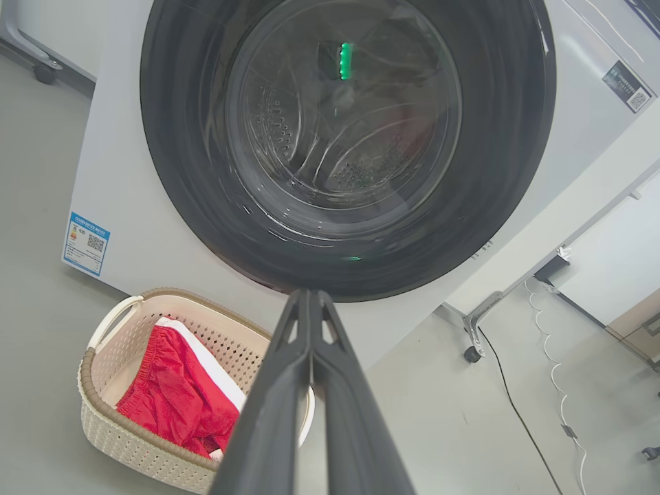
Camera-to-door at (346, 144) range, in cm?
About 42.9 centimetres from the camera.
Tell me the distance from the viewpoint to the spot at pixel (124, 95). Use cm.
Depth: 38.4 centimetres.
How far would I have to move to get from the spot at pixel (562, 130) to the door at (346, 144) in a straight line, in cm?
I'd say 23.7 centimetres.
What's the depth of the spot at pixel (113, 97) in this frame, in cm?
It's about 38.5 centimetres away.
Which object, the spot at pixel (528, 107) or the spot at pixel (193, 194), has more distance to the camera?
My answer is the spot at pixel (193, 194).
how far away is the spot at pixel (562, 130) from the camera in this shot
Use cm.
Roughly 36.9 centimetres from the viewpoint.
How far away from the viewer does the spot at pixel (200, 160) sit, in cm?
That's 39.2 centimetres.
What's the distance to the spot at pixel (262, 79) from the camera position, in cm?
Estimated at 39.0 centimetres.
